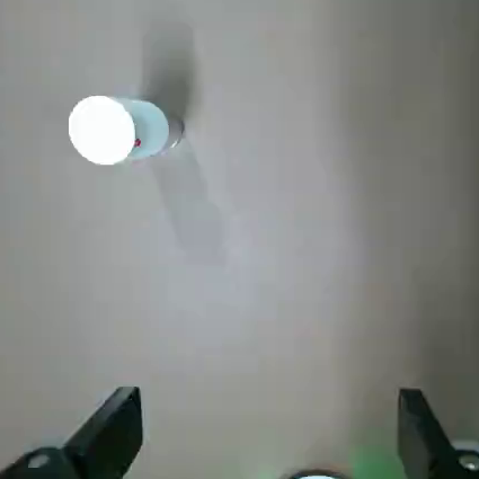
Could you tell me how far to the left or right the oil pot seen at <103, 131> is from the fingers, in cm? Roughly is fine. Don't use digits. Seventeen centimetres to the left
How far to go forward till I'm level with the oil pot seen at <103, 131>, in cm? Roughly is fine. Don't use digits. Twenty-four centimetres
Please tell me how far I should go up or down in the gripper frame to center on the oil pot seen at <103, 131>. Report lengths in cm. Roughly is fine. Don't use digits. Thirteen centimetres up
